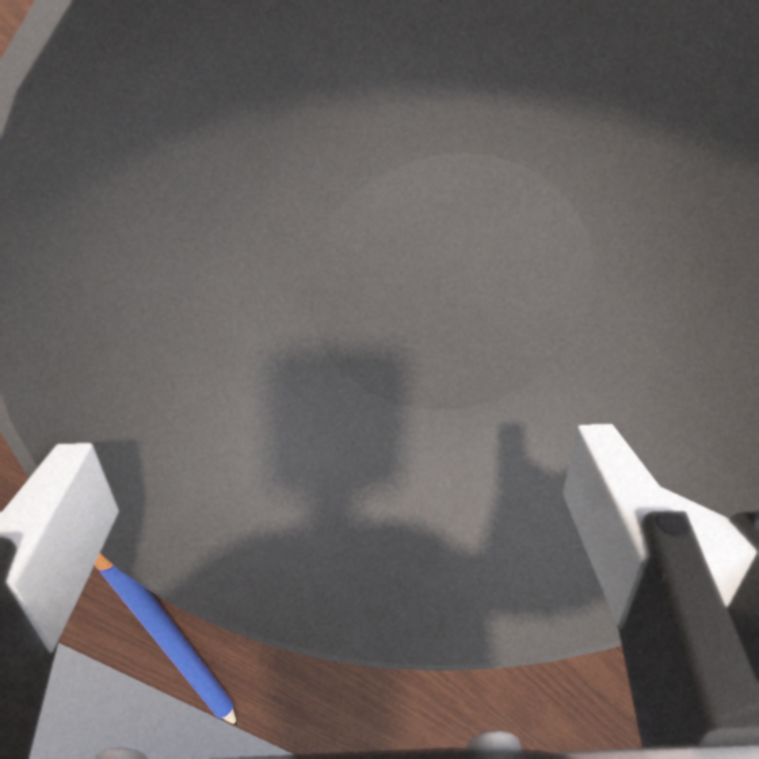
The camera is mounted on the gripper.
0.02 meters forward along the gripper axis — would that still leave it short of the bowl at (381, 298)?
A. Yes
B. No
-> A
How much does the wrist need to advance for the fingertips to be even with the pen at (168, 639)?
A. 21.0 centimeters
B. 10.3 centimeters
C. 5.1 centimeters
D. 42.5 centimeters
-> C
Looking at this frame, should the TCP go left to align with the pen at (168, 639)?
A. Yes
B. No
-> A
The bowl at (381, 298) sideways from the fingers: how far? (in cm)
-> right 1.0 centimeters
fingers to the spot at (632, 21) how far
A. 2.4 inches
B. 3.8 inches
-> B
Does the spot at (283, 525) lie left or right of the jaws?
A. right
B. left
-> B
